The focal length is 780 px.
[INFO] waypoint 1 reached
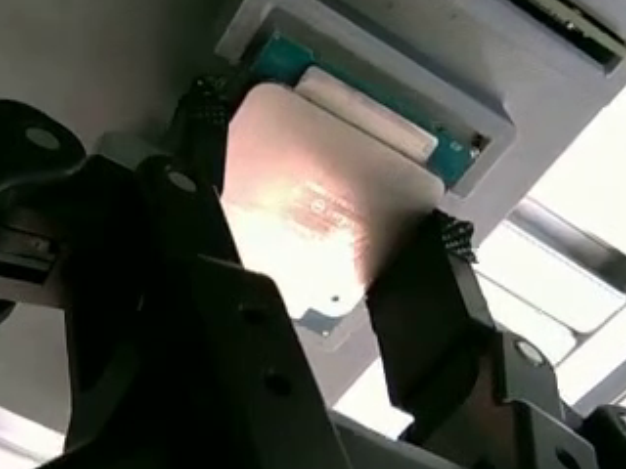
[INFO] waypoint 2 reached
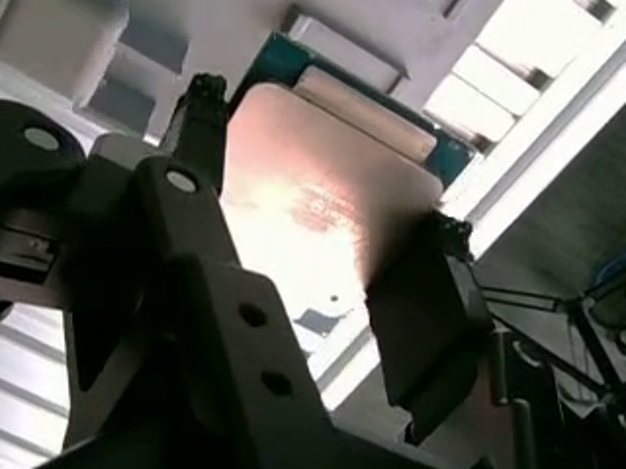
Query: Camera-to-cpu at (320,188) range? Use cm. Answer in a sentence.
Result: Along the camera's viewing axis, the cpu at (320,188) is 14.5 cm out.
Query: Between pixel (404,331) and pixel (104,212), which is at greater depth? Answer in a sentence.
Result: Of the two, pixel (404,331) and pixel (104,212), the farther is pixel (404,331).
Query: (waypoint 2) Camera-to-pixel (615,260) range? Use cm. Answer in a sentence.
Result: The distance between the lens and pixel (615,260) is 147.4 cm.
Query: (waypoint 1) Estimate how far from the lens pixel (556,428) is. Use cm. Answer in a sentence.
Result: Pixel (556,428) sits 9.9 cm from the camera.
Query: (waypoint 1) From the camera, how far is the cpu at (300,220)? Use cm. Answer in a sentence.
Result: The camera sees the cpu at (300,220) at a depth of 14.7 cm.
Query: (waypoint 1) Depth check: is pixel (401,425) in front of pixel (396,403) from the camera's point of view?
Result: No.
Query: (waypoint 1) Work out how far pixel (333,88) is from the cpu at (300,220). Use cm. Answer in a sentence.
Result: As the crow flies, pixel (333,88) to the cpu at (300,220) is 2.6 cm.
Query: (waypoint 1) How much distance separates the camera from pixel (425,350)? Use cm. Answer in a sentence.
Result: Pixel (425,350) lies at roughly 13.3 cm from the camera.
